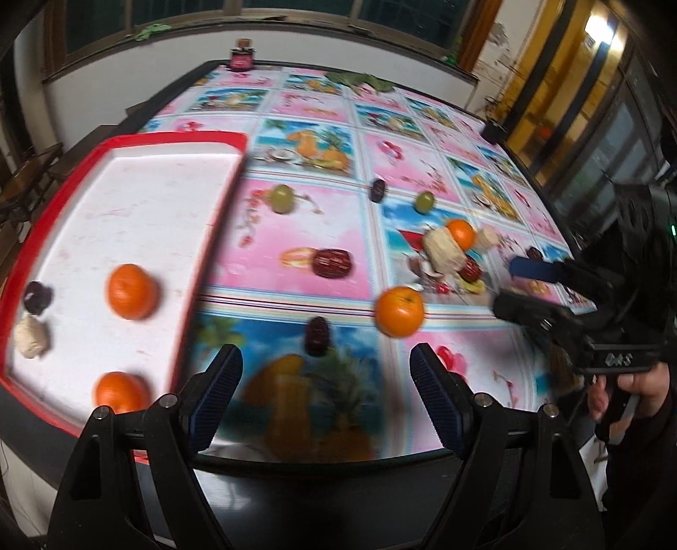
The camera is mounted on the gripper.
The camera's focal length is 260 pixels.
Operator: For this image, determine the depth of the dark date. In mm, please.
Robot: From the viewpoint of this photo, the dark date is 160 mm away.
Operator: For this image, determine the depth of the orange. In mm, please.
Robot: From the viewpoint of this photo, the orange is 166 mm away.
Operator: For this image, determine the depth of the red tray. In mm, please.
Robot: From the viewpoint of this photo, the red tray is 182 mm away.
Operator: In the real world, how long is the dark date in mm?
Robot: Along its longest axis, the dark date measures 26 mm.
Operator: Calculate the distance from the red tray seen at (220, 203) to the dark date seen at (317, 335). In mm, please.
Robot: Taking depth into account, the red tray and the dark date are 121 mm apart.
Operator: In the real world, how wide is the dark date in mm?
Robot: To grasp the dark date, the gripper must open about 17 mm.
